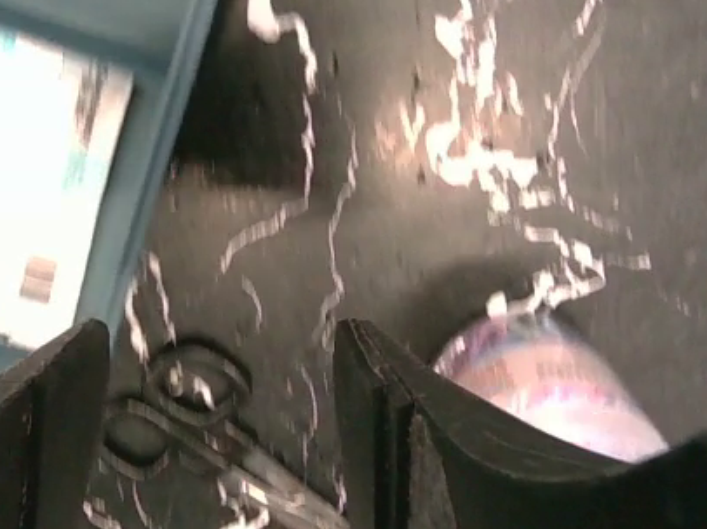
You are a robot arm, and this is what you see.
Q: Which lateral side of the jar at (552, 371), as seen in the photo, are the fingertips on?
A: left
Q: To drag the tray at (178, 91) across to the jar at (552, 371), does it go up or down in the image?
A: down
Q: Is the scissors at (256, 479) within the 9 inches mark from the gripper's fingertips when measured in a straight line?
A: yes
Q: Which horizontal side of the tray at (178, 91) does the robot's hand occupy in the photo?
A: right
